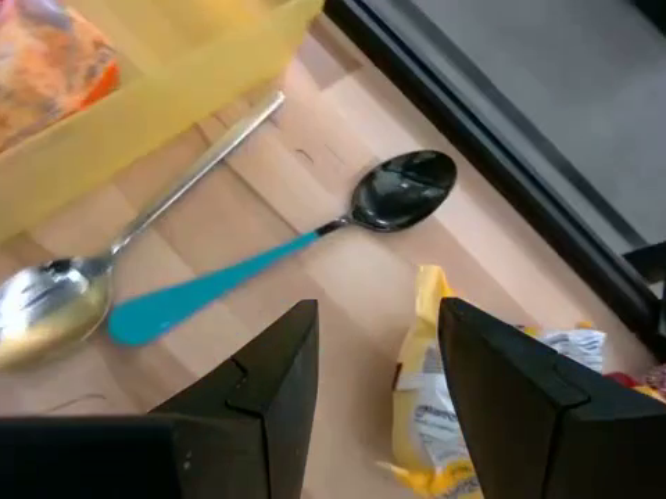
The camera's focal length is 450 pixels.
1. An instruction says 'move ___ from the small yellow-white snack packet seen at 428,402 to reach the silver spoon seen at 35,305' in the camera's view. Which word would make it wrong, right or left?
right
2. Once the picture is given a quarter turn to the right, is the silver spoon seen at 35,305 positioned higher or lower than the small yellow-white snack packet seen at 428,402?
higher
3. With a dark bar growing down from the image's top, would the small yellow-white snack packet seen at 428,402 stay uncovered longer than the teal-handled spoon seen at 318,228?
yes
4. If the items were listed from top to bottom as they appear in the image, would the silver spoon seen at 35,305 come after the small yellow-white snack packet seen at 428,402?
no
